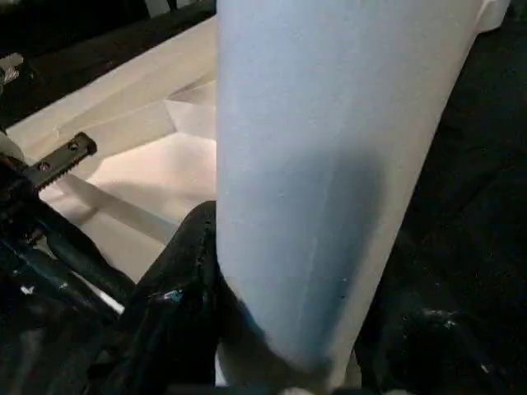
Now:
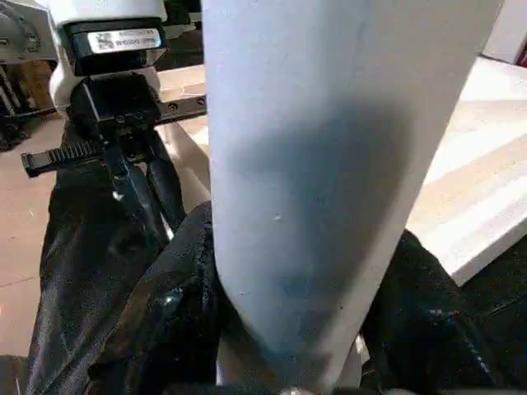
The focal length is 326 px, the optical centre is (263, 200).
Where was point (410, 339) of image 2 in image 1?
on the gripper
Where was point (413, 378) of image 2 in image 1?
on the gripper
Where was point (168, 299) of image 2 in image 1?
on the gripper
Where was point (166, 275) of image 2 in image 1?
on the gripper
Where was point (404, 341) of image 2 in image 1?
on the gripper
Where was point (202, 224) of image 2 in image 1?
on the gripper
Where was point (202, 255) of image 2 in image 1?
on the gripper
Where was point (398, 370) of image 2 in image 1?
on the gripper
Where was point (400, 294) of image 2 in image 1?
on the gripper
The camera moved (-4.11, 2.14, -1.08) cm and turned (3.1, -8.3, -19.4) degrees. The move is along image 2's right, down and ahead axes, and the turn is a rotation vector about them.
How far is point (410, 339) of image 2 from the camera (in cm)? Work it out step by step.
In image 1: it moves with the camera, so can't triangulate
Depth ≈ 6.3 cm
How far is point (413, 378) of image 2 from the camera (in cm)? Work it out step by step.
In image 1: it moves with the camera, so can't triangulate
Depth ≈ 6.3 cm
